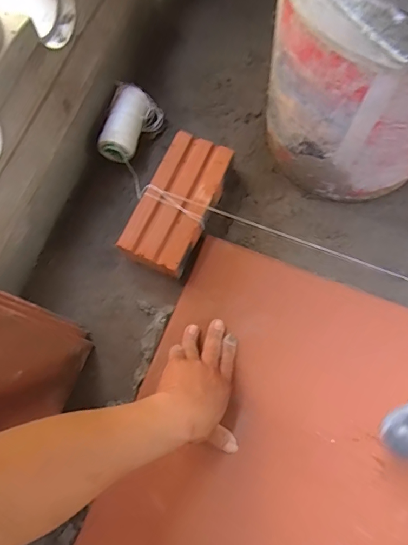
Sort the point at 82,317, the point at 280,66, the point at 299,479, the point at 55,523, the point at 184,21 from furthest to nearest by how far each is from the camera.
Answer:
the point at 184,21 > the point at 82,317 > the point at 299,479 > the point at 280,66 > the point at 55,523

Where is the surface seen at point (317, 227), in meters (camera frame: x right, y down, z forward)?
(0.174, -0.069, 0.649)

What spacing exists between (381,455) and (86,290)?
1.511 ft

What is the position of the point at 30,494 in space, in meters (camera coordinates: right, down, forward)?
(-0.128, 0.164, 0.312)

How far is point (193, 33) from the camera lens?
2.454 ft

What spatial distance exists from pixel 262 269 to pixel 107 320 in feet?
0.78

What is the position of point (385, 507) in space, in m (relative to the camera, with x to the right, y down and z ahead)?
(0.226, 0.292, 0.526)

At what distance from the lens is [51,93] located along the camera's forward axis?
1.819 feet

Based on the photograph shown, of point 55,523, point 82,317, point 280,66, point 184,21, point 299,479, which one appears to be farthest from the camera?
point 184,21

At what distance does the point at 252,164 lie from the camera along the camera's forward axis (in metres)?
0.67

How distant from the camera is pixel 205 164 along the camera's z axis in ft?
2.04

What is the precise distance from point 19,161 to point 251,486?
1.711 ft

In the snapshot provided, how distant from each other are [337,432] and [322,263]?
23.6 cm

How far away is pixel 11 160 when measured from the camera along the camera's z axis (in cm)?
52.9

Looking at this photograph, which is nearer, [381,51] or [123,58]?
[381,51]

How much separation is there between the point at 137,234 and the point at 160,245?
3.6 centimetres

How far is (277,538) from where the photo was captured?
0.55 m

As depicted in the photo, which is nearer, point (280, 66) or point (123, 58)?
point (280, 66)

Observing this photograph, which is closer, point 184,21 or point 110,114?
point 110,114

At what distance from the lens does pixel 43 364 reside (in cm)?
51.4

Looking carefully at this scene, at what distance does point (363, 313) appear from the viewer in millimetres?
615

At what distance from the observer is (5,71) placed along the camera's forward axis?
0.47m

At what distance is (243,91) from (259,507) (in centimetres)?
63.5
